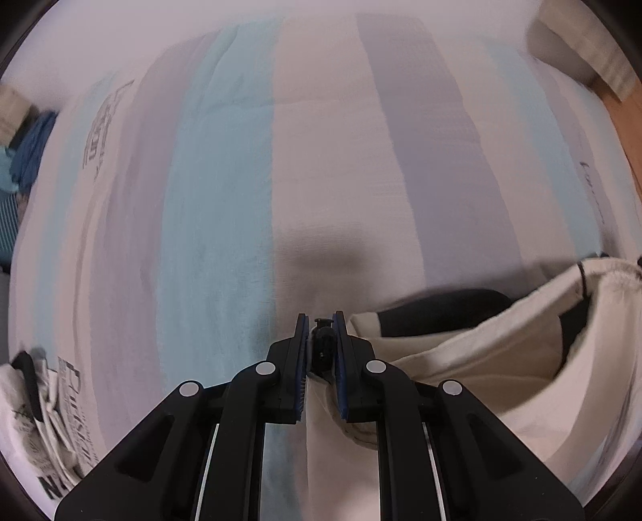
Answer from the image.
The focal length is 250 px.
How much further from the camera does the point at (273, 75) appear to be than the point at (281, 281)?
(1) 0.057 m (2) 0.119 m (3) 0.013 m (4) 0.027 m
1
How much further from the camera does the point at (242, 74) appear to be than the point at (506, 260)?
(1) 0.066 m (2) 0.098 m
2
Estimate the camera's range to the point at (245, 76).
(1) 0.323 m (2) 0.695 m
1
How far from the camera would you say the point at (301, 72) is?
(1) 0.317 m (2) 0.149 m (3) 0.676 m (4) 0.070 m
1
